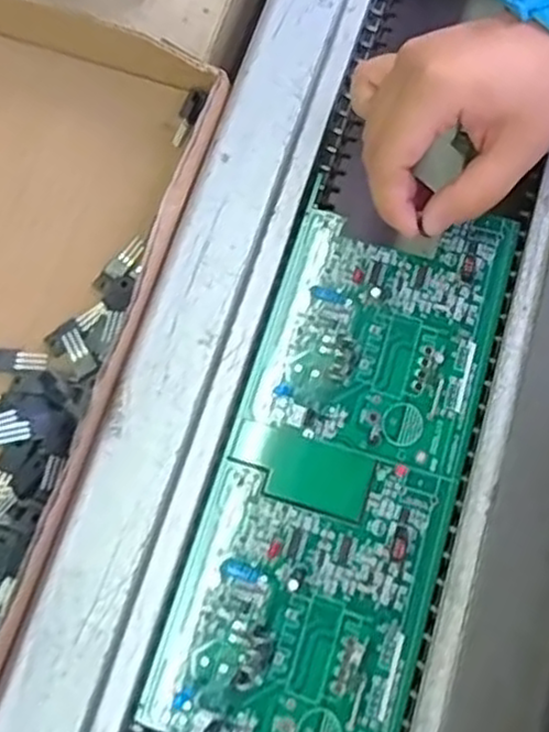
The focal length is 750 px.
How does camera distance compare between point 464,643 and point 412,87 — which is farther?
point 464,643

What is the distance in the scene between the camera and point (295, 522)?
0.327 m

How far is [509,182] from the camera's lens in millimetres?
280

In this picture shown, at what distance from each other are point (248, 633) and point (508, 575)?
10.1cm

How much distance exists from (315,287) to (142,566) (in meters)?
0.123

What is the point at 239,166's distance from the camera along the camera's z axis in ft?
1.095

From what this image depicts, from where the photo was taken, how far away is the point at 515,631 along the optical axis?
0.291 meters

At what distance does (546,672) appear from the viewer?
286 mm

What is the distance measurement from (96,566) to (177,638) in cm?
4.2

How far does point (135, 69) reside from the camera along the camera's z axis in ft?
1.226

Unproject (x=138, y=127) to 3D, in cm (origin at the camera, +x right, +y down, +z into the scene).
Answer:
(-6.7, -11.8, 37.1)

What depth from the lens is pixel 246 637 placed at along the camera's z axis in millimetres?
328

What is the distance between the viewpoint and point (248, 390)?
0.339 meters

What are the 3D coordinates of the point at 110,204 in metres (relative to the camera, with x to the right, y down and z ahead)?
(-0.076, -0.078, 0.368)

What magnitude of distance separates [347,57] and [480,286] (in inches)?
4.98

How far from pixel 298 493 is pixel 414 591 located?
5.7 cm

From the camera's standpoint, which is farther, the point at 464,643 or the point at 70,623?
the point at 70,623

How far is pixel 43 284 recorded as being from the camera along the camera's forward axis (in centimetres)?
36.6

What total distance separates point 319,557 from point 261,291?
0.107 metres

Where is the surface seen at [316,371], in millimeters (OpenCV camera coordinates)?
(19, 0, 331)

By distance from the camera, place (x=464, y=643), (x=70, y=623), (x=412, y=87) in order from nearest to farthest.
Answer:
(x=412, y=87) → (x=464, y=643) → (x=70, y=623)

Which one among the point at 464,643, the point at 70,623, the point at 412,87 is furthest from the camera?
the point at 70,623
